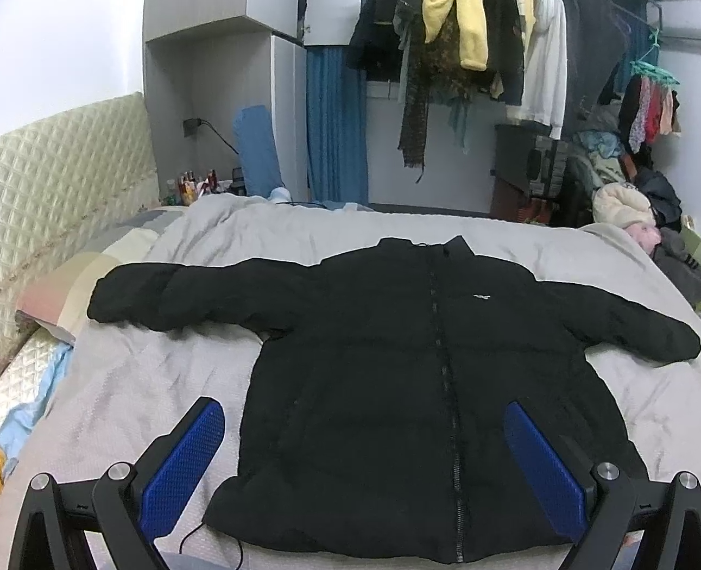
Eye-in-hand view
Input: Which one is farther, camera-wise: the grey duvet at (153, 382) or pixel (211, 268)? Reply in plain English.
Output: Out of the grey duvet at (153, 382) and pixel (211, 268), the one further from the camera is pixel (211, 268).
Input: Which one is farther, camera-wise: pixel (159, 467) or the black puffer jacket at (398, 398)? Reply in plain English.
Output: Out of pixel (159, 467) and the black puffer jacket at (398, 398), the one further from the camera is the black puffer jacket at (398, 398).
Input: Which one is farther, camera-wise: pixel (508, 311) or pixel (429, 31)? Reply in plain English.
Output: Out of pixel (508, 311) and pixel (429, 31), the one further from the camera is pixel (429, 31).
